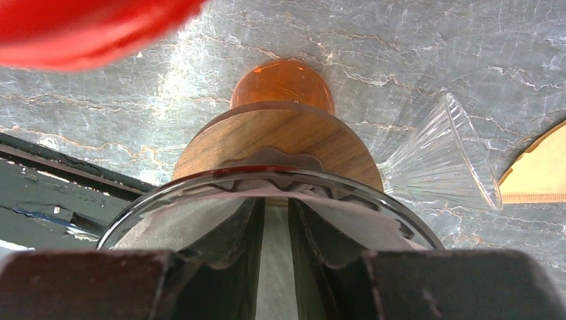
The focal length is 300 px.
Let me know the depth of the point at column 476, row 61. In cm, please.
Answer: It's about 24.1 centimeters away.
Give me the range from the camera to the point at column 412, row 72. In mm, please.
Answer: About 247 millimeters.
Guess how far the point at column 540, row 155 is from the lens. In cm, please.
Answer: The camera is 27.3 centimeters from the point at column 540, row 155.
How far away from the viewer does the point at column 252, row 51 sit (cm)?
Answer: Maybe 24.2 centimeters.
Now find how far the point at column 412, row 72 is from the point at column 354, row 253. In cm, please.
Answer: ~21.8 centimeters
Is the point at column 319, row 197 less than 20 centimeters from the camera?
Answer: Yes.
